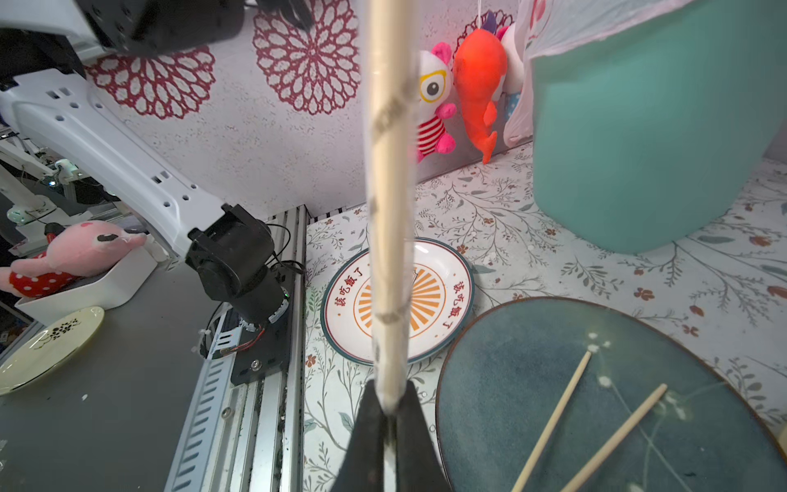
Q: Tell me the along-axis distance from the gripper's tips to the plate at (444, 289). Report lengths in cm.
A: 23.2
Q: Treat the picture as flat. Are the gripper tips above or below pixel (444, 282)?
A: Below
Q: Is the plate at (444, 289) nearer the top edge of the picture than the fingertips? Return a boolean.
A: True
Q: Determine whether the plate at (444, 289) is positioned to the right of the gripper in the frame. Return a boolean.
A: True
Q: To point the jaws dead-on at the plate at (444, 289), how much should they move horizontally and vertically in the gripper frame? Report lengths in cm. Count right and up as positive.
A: (6.7, -12.4)
